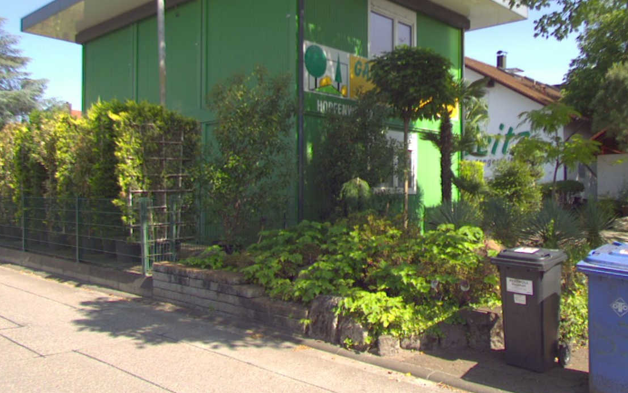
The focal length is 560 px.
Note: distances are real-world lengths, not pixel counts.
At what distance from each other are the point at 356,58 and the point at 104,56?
7865mm

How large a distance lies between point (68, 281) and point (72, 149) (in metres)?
2.14

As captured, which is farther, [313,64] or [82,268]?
[313,64]

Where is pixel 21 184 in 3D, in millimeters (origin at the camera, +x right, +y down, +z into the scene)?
(-5929, -251, 11706)

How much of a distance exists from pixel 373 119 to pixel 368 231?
358 cm

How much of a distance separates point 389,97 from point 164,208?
4.39 meters

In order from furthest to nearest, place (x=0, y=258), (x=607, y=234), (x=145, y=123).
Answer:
(x=0, y=258), (x=145, y=123), (x=607, y=234)

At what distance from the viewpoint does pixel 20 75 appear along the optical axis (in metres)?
55.8

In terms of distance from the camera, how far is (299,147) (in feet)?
33.4

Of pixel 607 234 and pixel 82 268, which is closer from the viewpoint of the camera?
pixel 607 234

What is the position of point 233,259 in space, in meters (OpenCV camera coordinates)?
(-1.03, 0.78, 7.37)

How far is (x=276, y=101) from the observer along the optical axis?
884cm

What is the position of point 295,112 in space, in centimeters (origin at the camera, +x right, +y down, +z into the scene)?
(-28, -125, 865)

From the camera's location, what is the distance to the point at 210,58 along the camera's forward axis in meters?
12.2

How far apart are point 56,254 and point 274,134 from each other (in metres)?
5.00

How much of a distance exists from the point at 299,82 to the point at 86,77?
889cm

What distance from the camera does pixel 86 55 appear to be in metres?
16.5

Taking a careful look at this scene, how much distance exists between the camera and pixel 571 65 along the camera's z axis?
3225 cm

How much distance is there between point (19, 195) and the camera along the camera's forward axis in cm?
1173

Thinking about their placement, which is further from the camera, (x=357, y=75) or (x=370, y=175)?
(x=357, y=75)

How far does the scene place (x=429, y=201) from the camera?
1341 cm

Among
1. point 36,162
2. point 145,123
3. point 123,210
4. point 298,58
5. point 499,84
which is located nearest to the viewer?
point 145,123

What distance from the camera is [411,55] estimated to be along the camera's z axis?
34.1 ft
